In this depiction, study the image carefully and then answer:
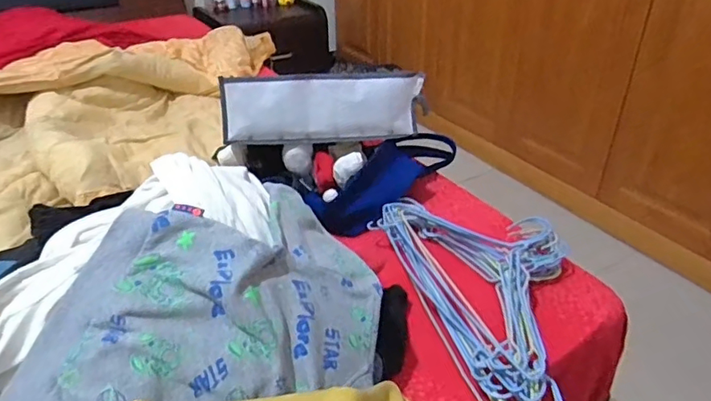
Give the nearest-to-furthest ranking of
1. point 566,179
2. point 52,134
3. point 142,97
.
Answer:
point 52,134
point 142,97
point 566,179

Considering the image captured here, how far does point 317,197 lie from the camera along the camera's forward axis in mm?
960

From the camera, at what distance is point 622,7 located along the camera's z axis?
1.484 m

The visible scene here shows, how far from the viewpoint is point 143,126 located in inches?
51.28

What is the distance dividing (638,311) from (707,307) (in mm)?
187

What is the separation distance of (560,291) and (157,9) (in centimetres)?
197.9

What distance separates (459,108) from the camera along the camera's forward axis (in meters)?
2.238

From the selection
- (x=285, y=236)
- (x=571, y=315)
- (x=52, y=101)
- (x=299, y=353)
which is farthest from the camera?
(x=52, y=101)

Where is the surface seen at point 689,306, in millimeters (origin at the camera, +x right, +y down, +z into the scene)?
(994, 315, 1584)

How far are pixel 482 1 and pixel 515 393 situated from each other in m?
1.623

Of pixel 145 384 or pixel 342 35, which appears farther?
pixel 342 35

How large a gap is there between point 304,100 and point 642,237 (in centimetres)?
136.4

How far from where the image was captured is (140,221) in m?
0.559

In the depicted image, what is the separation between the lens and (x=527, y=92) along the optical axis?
191.0cm

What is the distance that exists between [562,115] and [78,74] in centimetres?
146.4

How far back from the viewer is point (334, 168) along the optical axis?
0.949 metres

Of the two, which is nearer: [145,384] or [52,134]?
[145,384]

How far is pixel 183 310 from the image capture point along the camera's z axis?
1.732ft

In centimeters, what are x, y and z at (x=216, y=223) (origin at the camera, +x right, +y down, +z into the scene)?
(-14.8, 2.4, 56.8)

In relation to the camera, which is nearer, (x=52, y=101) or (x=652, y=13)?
(x=52, y=101)

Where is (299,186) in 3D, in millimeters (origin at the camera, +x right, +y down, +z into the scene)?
(-102, -26, 975)

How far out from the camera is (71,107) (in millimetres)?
1208

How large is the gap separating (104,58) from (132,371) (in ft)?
3.310
